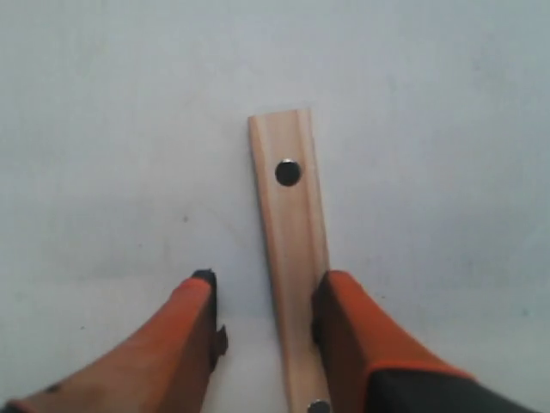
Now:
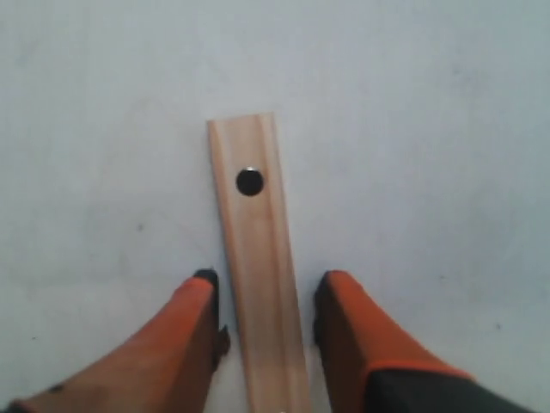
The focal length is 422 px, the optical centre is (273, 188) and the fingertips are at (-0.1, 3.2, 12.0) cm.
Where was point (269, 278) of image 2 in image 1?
[306, 265]
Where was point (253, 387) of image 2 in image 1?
[291, 377]
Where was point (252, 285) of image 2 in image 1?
[290, 273]
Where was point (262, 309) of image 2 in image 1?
[300, 298]
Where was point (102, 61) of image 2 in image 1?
[154, 65]
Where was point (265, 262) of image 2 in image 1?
[302, 250]
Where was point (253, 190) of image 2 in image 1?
[290, 181]
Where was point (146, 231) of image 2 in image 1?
[189, 224]
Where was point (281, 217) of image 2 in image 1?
[317, 206]
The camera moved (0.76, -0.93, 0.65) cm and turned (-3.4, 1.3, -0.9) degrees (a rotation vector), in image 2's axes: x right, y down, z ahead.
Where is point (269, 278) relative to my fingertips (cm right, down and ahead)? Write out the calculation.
Same point in image 1: (306, 265)
Lens distortion: small
With the camera's turn undone = (306, 265) rotated by (3.4, -1.3, 0.9) degrees = (295, 240)
Parallax in y = 240 - 278 = -38 px
Pixels from centre = 240 - 188 = 52 px
Depth = (focal length * move down - pixels from centre * move ahead) / parallax = (422 * (-0.93) - 52 * 0.65) / (-38) = (-392.46 - 33.8) / (-38) = -426.26 / (-38) = 11.2 cm
Right of the camera = (x - centre x) * depth / focal length = (269 - 273) * 11.2 / 422 = -0.1 cm
Down from the camera = (y - centre y) * depth / focal length = (278 - 188) * 11.2 / 422 = 2.4 cm
From the fingertips = (right, down, depth) - fingertips = (-0.1, 2.4, 11.2) - (-0.1, 3.2, 12.0) = (0.0, -0.8, -0.8) cm
If I closed now, would that point be between the fingertips? maybe
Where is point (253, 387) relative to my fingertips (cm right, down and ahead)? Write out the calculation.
Same point in image 1: (291, 377)
Lens distortion: small
With the camera's turn undone = (291, 377) rotated by (3.4, -1.3, 0.9) degrees = (278, 348)
Parallax in y = 348 - 387 = -39 px
Pixels from centre = 348 - 188 = 160 px
Depth = (focal length * move down - pixels from centre * move ahead) / parallax = (422 * (-0.93) - 160 * 0.65) / (-39) = (-392.46 - 104) / (-39) = -496.46 / (-39) = 12.7 cm
Right of the camera = (x - centre x) * depth / focal length = (253 - 273) * 12.7 / 422 = -0.6 cm
Down from the camera = (y - centre y) * depth / focal length = (387 - 188) * 12.7 / 422 = 6.0 cm
From the fingertips = (right, down, depth) - fingertips = (-0.6, 6.0, 12.7) - (-0.1, 3.2, 12.0) = (-0.5, 2.8, 0.7) cm
If I closed now, would that point be between the fingertips? no
